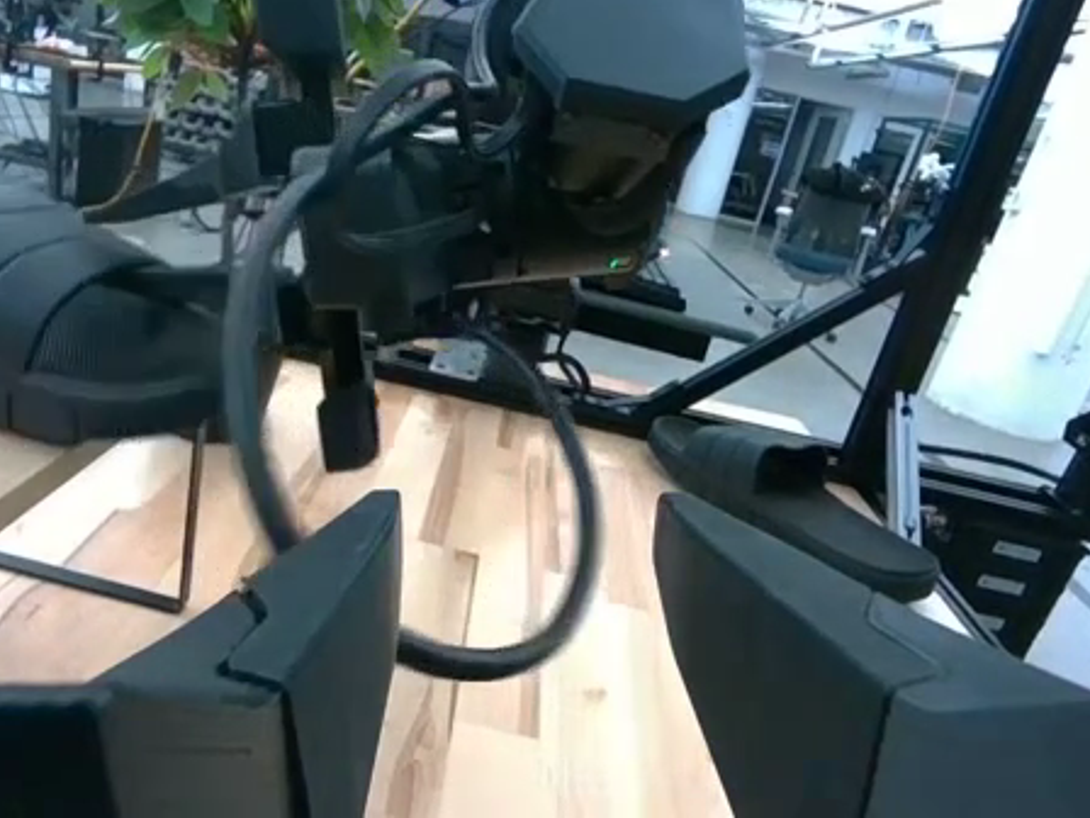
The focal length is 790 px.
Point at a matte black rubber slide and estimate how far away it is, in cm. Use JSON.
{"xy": [748, 466], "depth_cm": 64.7}
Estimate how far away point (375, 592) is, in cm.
8.6
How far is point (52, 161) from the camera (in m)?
3.553
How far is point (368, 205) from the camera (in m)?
0.226
